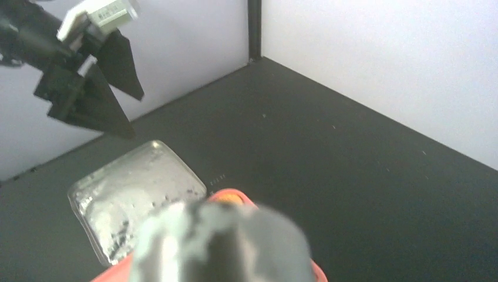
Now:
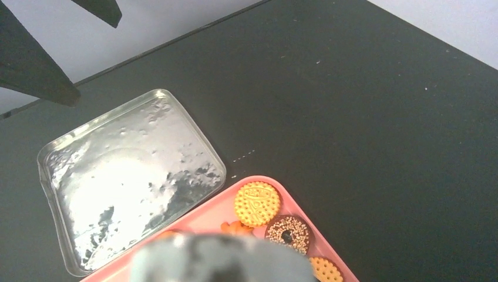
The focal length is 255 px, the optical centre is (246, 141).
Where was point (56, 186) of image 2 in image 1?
[83, 212]
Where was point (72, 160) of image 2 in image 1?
[93, 193]
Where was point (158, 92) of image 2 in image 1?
[154, 142]
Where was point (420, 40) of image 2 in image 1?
[332, 96]
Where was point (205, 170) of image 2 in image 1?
[192, 190]
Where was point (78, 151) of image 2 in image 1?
[97, 187]
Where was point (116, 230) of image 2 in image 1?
[131, 235]
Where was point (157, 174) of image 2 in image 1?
[158, 196]
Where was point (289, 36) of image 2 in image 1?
[244, 99]
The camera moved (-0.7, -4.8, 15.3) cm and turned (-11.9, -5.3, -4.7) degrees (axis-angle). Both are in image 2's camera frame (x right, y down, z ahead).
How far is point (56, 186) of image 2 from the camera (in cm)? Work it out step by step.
Match in image 1: (83, 212)
Lens distortion: small
Without the rotation = (83, 212) rotated by (11.9, 5.3, 4.7) degrees = (116, 144)
Parallax in x = 116 - 56 = 60 px
Pixels from centre = 116 - 246 = -130 px
Depth = (focal length × move right - pixels from centre × move ahead) / parallax = (255 × (-0.7) - (-130) × 15.3) / 60 = (-178.5 - (-1989)) / 60 = 1810.5 / 60 = 30.2 cm
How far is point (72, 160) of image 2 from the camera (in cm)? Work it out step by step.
Match in image 1: (93, 193)
Lens distortion: small
Without the rotation = (93, 193) rotated by (11.9, 5.3, 4.7) degrees = (124, 127)
Parallax in x = 124 - 72 = 52 px
Pixels from centre = 124 - 246 = -122 px
Depth = (focal length × move right - pixels from centre × move ahead) / parallax = (255 × (-0.7) - (-122) × 15.3) / 52 = (-178.5 - (-1866.6)) / 52 = 1688.1 / 52 = 32.5 cm
